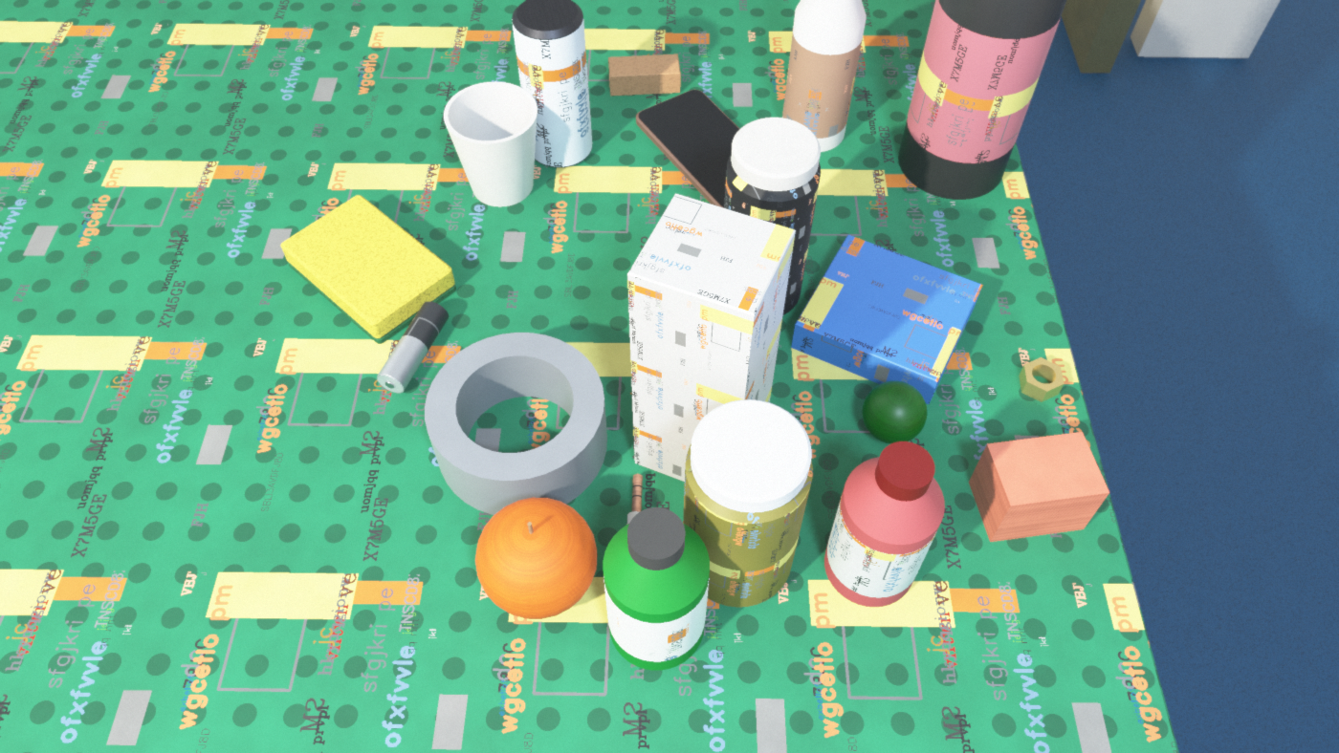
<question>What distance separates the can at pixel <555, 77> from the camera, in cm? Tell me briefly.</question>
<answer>Depth: 78.9 cm.</answer>
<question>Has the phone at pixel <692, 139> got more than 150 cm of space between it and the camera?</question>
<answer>no</answer>
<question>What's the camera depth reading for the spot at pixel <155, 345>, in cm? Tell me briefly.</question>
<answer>Close to 75.8 cm.</answer>
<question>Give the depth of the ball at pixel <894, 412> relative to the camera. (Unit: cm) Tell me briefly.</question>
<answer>Depth: 68.2 cm.</answer>
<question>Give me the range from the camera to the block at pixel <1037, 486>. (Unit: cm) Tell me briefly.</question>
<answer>Roughly 63.9 cm.</answer>
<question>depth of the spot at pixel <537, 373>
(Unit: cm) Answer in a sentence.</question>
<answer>It's 70.9 cm away.</answer>
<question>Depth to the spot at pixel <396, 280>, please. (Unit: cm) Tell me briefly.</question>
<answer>Looks like 76.3 cm.</answer>
